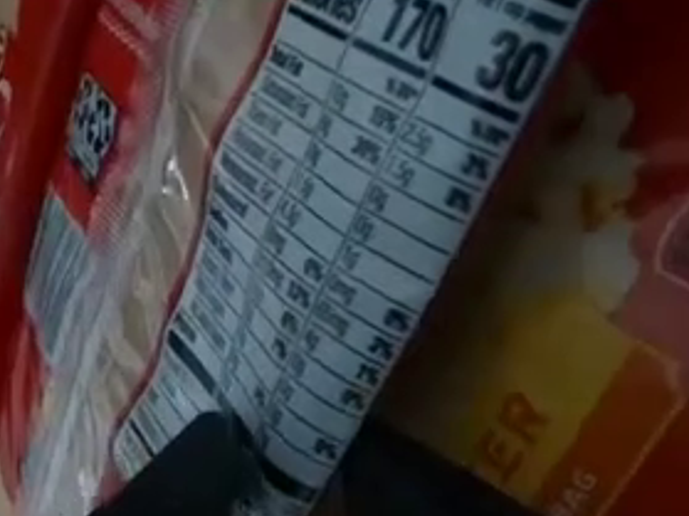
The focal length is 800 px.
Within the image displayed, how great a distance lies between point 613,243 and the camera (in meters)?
0.099

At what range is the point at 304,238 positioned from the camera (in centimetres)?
10.7

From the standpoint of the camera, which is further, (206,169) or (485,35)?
(206,169)

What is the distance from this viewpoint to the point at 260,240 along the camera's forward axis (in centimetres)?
11.2

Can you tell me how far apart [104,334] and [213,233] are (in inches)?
1.56

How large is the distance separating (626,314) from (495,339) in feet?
0.054

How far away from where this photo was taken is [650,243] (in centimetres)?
9.6

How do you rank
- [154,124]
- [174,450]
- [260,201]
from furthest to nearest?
[154,124] > [260,201] > [174,450]

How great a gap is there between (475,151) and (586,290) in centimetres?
2.2

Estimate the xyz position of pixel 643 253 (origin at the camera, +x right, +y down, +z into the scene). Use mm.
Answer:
(33, 0, 97)

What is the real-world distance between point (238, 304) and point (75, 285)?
0.060 m

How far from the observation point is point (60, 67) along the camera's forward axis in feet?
0.549

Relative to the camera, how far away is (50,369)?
16.4 cm

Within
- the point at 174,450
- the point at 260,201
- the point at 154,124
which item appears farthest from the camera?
the point at 154,124

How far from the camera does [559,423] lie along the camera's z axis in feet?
0.330

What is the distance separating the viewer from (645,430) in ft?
0.310

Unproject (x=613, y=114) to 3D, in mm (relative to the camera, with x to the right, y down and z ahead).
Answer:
(31, -16, 100)

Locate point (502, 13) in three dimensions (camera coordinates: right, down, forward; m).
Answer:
(0.017, -0.026, 0.092)

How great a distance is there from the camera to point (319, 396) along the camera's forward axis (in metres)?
0.105

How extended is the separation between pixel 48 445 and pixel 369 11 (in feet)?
0.367

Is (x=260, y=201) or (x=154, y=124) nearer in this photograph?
(x=260, y=201)

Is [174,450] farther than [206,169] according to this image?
No
